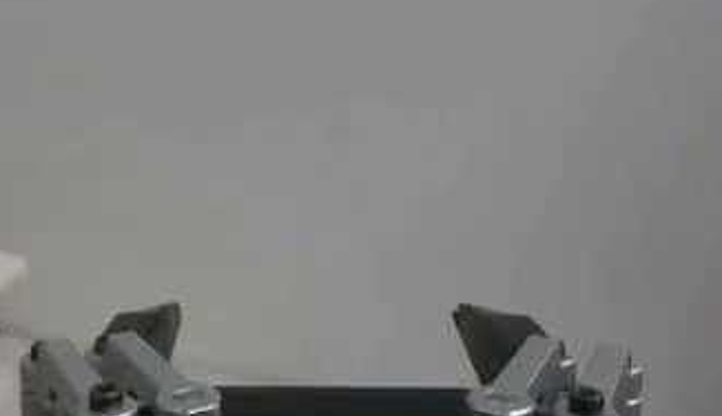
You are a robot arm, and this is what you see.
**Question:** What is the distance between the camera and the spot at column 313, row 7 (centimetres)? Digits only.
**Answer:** 55.5

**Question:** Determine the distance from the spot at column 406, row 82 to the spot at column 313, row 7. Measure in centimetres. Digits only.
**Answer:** 9.3

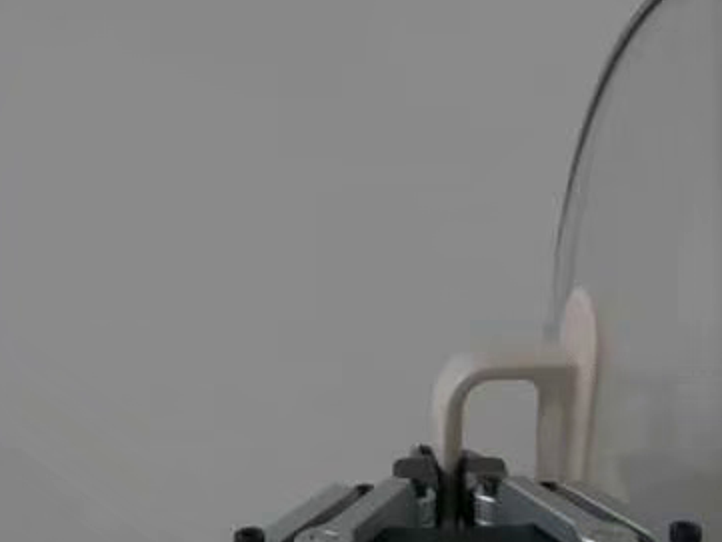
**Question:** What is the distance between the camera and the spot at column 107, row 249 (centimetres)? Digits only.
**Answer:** 56.6

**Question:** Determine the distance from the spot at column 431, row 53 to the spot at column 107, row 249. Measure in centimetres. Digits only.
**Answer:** 30.8

